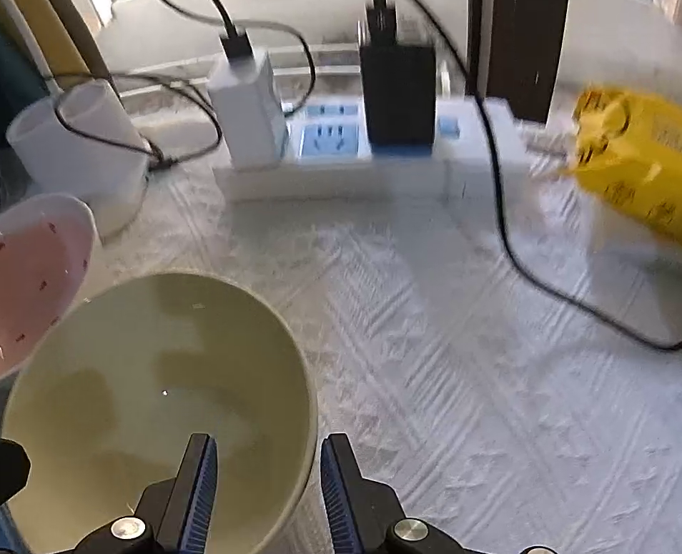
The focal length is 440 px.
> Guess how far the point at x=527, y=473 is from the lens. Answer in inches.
Approx. 6.4 in.
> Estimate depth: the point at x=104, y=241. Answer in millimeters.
Approx. 256 mm.
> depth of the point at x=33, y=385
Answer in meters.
Approx. 0.135 m.
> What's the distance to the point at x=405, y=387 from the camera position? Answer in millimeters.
Approx. 189 mm.
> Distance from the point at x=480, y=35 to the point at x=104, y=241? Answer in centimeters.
Approx. 34.7 cm.
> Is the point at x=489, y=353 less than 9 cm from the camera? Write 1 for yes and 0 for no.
0
